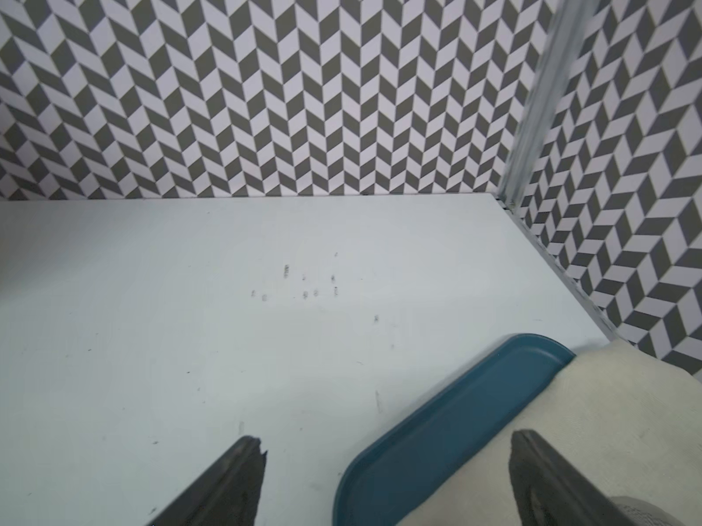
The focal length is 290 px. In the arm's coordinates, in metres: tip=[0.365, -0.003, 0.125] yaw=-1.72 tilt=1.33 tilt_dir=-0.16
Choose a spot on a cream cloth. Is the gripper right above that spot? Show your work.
Cream cloth: pixel (631, 409)
Where the gripper would land: below the image
Error right in the image: about 0.174 m
Error up in the image: about 0.052 m
Image right, in the arm's axes = (cos(yaw), sin(yaw)) = (cos(-1.72), sin(-1.72)) = (-0.149, -0.989)
Image up, in the arm's axes = (-sin(yaw), cos(yaw)) = (0.989, -0.149)
Move = error right * image right + error up * image up = 0.174 * (-0.149, -0.989) + 0.052 * (0.989, -0.149) = (0.026, -0.180) m
Target = tip + move = (0.365, -0.003) + (0.026, -0.180) = (0.391, -0.183) m
Length of the move = sqrt(0.026^2 + (-0.180)^2) = 0.182 m
Lined up (within 0.02 m)? 0.182 >= 0.02, so no
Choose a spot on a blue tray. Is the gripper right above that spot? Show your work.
Blue tray: pixel (450, 409)
Where the gripper would land: below the image
Error right in the image: about 0.065 m
Error up in the image: about 0.060 m
Image right, in the arm's axes = (cos(yaw), sin(yaw)) = (cos(-1.72), sin(-1.72)) = (-0.149, -0.989)
Image up, in the arm's axes = (-sin(yaw), cos(yaw)) = (0.989, -0.149)
Move = error right * image right + error up * image up = 0.065 * (-0.149, -0.989) + 0.060 * (0.989, -0.149) = (0.050, -0.073) m
Target = tip + move = (0.365, -0.003) + (0.050, -0.073) = (0.415, -0.076) m
Length of the move = sqrt(0.050^2 + (-0.073)^2) = 0.088 m
Lined up (within 0.02 m)? 0.088 >= 0.02, so no
